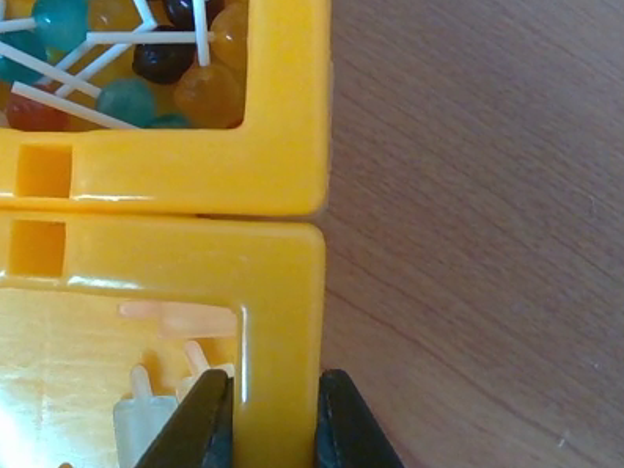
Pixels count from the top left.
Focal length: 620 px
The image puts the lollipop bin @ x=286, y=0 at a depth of 81 millimeters.
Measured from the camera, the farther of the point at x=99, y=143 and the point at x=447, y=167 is the point at x=447, y=167.
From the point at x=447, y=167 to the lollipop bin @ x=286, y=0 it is 88 millimeters.
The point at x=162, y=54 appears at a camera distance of 144 millimeters.
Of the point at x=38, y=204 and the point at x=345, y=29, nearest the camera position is the point at x=38, y=204.
